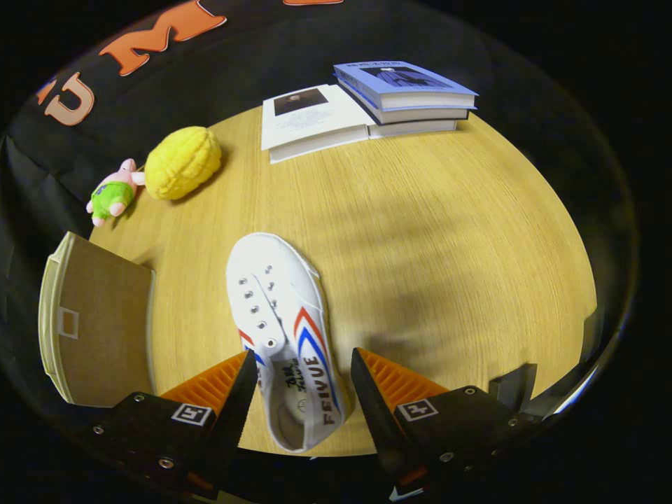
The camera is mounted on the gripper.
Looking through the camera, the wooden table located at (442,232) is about 218 millimeters away.
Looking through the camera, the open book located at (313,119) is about 305 millimeters away.
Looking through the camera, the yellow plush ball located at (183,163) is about 275 millimeters away.
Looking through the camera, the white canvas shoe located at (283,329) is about 178 millimeters away.
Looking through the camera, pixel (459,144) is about 268 millimeters away.
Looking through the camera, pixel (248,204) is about 291 millimeters away.
